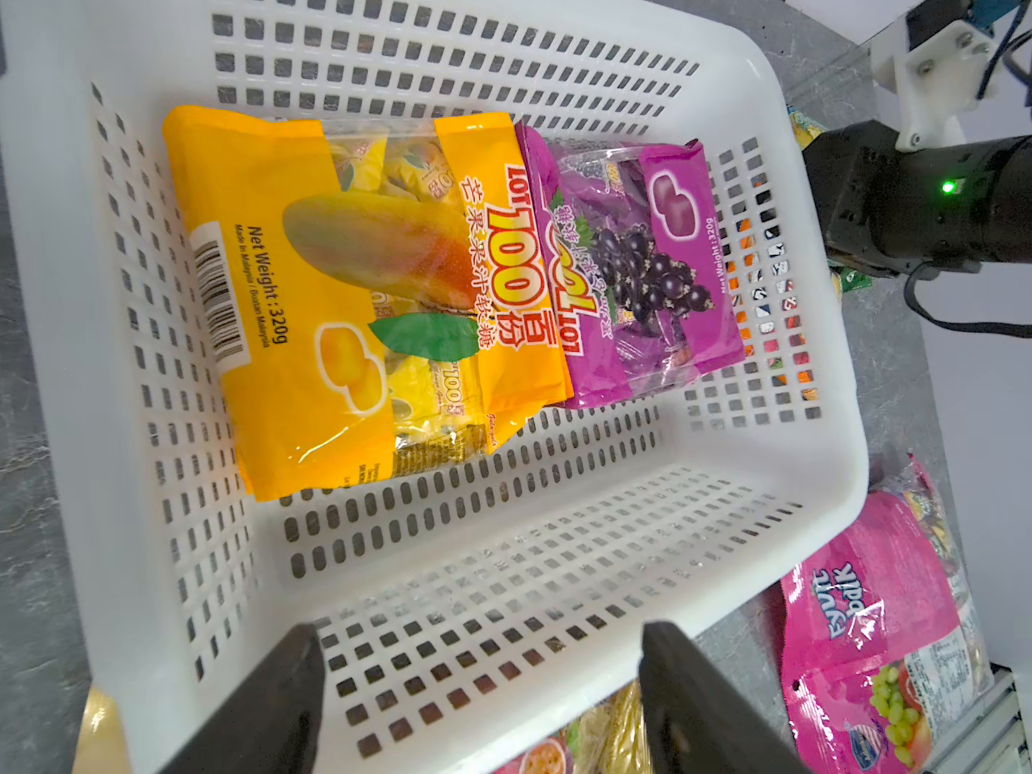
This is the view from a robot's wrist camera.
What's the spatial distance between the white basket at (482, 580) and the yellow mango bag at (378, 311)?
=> Around 0.129 metres, point to point.
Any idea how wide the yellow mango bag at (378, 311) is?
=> Roughly 0.142 metres.
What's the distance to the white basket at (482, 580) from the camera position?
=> Its depth is about 0.228 metres.
